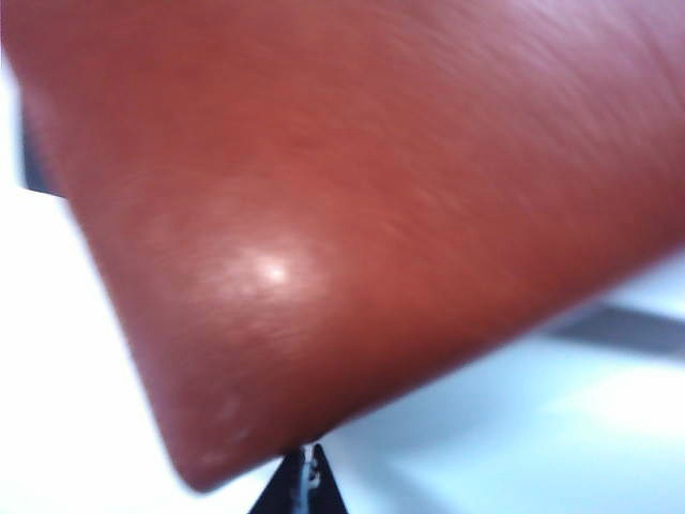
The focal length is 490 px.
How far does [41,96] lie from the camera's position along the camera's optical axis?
15.0 centimetres

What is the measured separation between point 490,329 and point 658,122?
0.174 feet

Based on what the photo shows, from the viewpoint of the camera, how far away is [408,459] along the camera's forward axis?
0.410 feet

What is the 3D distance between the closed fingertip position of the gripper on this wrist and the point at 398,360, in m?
0.030

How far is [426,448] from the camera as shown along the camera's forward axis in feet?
0.399

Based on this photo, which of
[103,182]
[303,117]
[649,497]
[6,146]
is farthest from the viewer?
[6,146]

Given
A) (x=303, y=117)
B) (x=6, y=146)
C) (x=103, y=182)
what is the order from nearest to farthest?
(x=303, y=117), (x=103, y=182), (x=6, y=146)

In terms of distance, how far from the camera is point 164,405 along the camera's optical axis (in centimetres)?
12.6

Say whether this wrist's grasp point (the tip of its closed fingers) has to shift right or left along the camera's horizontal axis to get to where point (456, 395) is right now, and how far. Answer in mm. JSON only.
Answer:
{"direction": "right", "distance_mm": 35}

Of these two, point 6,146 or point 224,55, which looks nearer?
point 224,55

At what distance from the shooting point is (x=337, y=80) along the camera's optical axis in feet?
0.369

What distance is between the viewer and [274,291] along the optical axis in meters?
0.116

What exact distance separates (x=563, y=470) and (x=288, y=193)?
84mm

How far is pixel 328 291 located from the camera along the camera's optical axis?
0.114 meters

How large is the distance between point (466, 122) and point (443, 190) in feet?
0.051

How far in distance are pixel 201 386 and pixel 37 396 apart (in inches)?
6.86

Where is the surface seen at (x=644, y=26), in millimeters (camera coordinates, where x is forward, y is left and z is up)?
(95, -58, 45)

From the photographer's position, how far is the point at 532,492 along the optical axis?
10.3cm

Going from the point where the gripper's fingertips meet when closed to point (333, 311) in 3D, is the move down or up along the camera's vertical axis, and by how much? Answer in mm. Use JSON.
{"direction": "up", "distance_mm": 24}

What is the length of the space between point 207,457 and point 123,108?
0.306 ft

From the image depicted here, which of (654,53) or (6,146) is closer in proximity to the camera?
(654,53)

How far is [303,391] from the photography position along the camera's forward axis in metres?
0.115

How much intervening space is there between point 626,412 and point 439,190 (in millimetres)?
57

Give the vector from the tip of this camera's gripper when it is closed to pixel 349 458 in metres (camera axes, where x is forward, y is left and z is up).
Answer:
(0.039, -0.009, -0.019)

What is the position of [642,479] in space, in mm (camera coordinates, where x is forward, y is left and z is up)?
(91, -55, -42)

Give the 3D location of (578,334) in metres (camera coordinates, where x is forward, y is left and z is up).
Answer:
(0.099, -0.047, -0.016)
